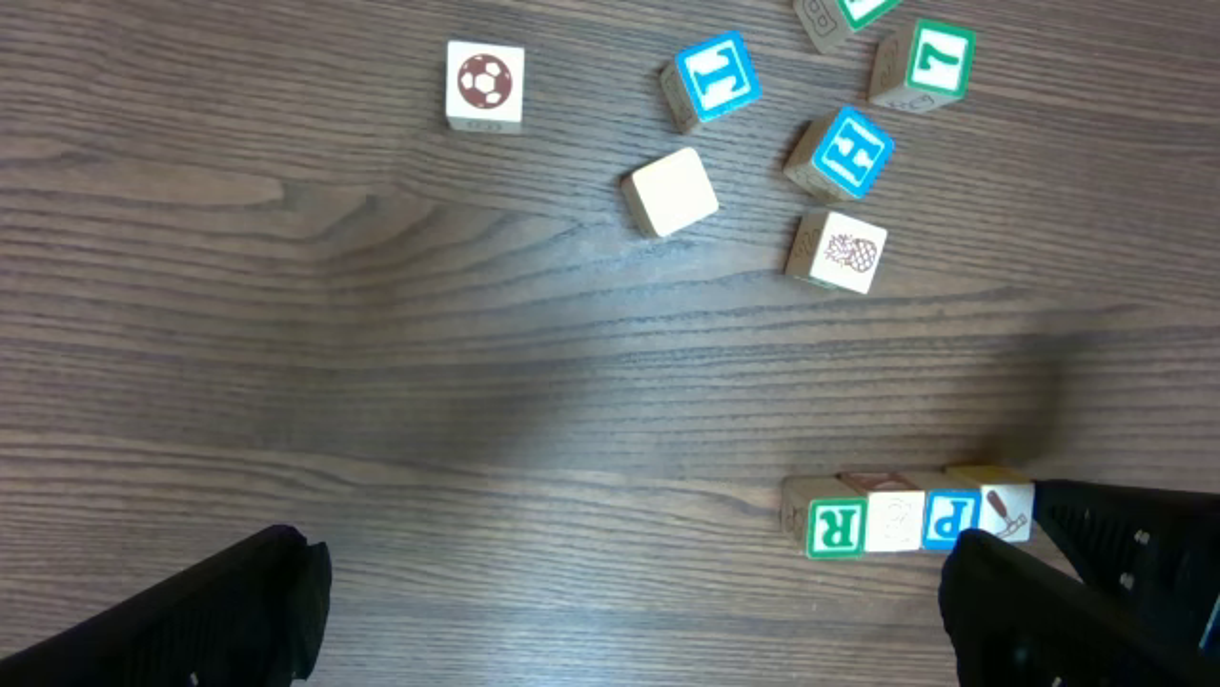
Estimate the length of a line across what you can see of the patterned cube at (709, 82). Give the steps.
True size ≈ 3.0 cm
Opposite edges: (692, 46), (724, 113)
Size in pixels = √((724 - 692)² + (113 - 46)²) = 74 px
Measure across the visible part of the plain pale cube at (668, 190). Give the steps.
True size ≈ 2.9 cm
Opposite edges: (656, 163), (684, 226)
Size in pixels = √((684 - 656)² + (226 - 163)²) = 69 px
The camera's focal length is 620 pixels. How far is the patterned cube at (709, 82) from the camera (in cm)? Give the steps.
Depth = focal length × true size / size in pixels = 620 × 3.0 / 74 = 25.1 cm
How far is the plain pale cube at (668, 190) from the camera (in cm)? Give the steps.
Depth = focal length × true size / size in pixels = 620 × 2.9 / 69 = 26.1 cm
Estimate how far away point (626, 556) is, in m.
0.316
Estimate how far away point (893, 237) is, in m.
0.314
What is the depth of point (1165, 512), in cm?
24.6
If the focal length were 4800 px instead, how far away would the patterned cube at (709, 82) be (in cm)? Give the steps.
Depth = focal length × true size / size in pixels = 4800 × 3.0 / 74 = 194.6 cm
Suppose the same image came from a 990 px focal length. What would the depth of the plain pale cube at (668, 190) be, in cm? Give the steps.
Depth = focal length × true size / size in pixels = 990 × 2.9 / 69 = 41.6 cm
